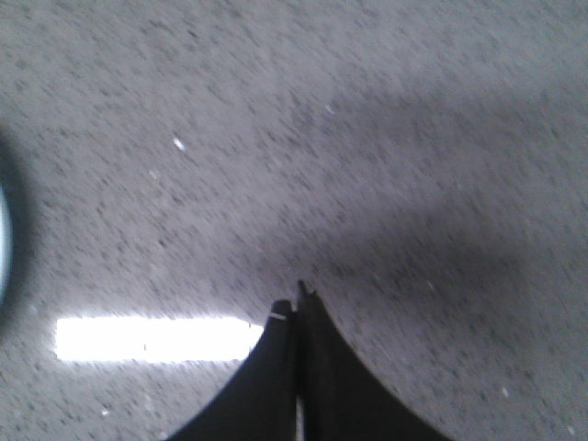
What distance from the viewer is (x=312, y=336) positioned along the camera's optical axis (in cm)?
9.1

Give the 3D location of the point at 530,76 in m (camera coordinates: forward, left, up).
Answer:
(0.246, -0.129, 0.072)

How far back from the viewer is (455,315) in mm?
236

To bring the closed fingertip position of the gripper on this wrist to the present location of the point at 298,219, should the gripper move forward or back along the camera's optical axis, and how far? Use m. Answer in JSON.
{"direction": "forward", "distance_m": 0.125}

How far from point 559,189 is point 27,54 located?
0.972 feet

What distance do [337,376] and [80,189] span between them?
8.21 inches

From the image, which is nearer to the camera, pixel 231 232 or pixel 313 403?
pixel 313 403

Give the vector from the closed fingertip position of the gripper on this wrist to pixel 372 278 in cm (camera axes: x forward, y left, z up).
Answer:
(12.2, -4.0, -0.4)

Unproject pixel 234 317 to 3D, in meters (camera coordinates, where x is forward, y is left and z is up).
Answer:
(0.237, 0.029, -0.056)

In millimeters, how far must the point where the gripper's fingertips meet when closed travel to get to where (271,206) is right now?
130

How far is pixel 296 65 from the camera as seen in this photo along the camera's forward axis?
0.248 meters

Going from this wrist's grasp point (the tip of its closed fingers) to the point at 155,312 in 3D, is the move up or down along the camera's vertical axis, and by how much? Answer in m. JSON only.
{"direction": "down", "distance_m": 0.022}

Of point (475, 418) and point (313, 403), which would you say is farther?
point (475, 418)

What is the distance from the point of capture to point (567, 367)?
23.3 cm

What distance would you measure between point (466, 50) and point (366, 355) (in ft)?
0.564

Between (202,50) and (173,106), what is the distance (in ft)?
0.115

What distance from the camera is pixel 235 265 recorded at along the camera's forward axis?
0.239 meters

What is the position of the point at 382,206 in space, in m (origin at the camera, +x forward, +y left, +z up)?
(0.241, -0.049, 0.002)

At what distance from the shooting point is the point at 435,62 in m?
0.247

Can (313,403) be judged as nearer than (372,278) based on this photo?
Yes

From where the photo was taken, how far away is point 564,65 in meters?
0.246

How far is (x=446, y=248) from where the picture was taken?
9.41 inches

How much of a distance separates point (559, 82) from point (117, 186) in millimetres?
244

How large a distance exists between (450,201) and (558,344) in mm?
90

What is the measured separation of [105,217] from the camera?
0.242 meters
